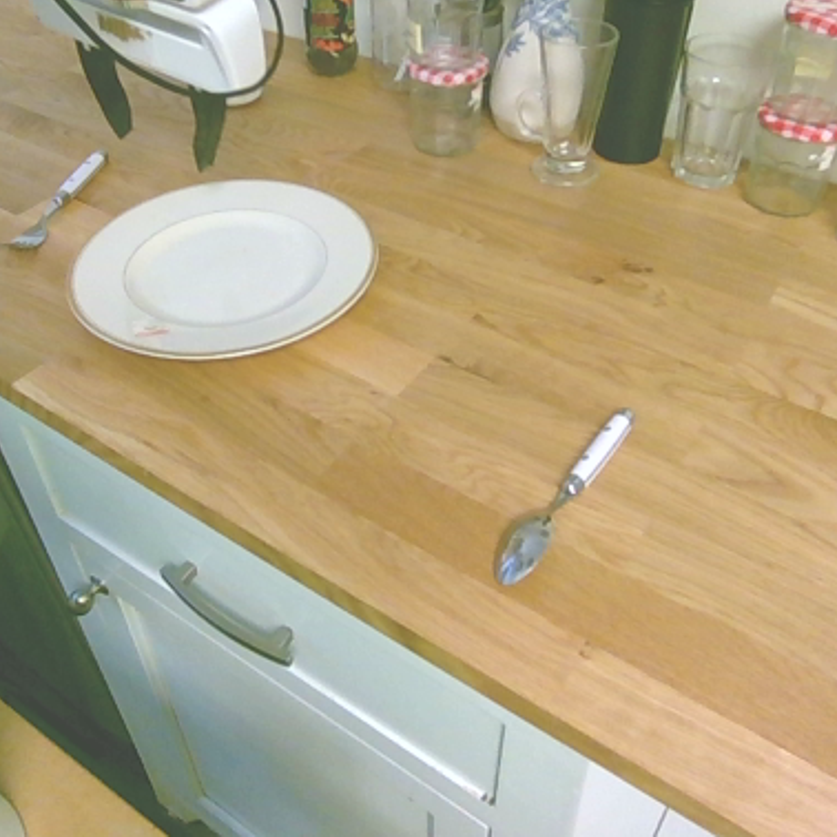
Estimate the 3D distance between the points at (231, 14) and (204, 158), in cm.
15.0
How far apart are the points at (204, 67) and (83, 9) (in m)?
0.111
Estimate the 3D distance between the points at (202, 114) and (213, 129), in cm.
2.6
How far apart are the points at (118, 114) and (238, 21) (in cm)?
18.8
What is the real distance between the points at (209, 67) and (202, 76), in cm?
1.3
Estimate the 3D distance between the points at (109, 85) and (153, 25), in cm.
10.7
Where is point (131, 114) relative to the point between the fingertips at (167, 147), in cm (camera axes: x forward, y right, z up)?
0.3, -3.2, 2.9
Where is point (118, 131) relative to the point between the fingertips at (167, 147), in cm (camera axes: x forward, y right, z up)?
-0.1, -4.2, 1.3
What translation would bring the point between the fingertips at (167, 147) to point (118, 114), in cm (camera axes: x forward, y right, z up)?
-1.3, -3.8, 2.6
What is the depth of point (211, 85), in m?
0.651
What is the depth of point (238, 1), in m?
0.613
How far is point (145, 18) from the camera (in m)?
0.640
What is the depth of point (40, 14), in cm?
68.8
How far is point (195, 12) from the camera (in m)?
0.596
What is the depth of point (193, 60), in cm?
64.1
